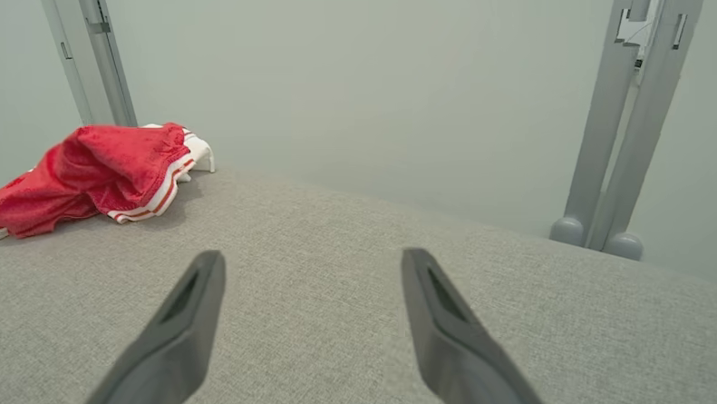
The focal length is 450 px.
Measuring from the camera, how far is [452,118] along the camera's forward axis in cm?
68.1

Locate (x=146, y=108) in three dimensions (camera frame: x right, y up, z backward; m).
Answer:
(-0.505, 0.224, -1.019)

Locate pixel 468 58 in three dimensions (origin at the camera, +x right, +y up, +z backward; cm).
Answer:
(14.5, 19.2, -63.7)

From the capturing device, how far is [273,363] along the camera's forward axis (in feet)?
0.800

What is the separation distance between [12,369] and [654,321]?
39.2cm

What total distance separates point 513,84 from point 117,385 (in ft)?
2.081

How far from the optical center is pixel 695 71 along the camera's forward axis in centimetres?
52.2

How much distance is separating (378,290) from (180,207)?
0.753 ft

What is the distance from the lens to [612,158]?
0.605 m

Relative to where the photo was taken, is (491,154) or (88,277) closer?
(88,277)

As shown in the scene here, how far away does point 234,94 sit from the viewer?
866 millimetres

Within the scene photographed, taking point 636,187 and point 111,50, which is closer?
point 636,187

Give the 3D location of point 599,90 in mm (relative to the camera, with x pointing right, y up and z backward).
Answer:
(285, 132, -580)

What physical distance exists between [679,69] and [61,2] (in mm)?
1059

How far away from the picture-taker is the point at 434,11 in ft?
2.071

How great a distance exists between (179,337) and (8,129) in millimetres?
1043

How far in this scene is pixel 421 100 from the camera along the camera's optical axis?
69.0cm

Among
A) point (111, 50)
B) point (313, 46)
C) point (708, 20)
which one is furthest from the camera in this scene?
point (111, 50)

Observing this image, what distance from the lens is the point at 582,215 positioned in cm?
65.1

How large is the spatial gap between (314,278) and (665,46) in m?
0.473

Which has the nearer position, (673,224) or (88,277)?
(88,277)

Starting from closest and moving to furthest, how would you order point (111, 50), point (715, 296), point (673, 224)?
point (715, 296)
point (673, 224)
point (111, 50)

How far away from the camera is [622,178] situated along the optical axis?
0.604 m
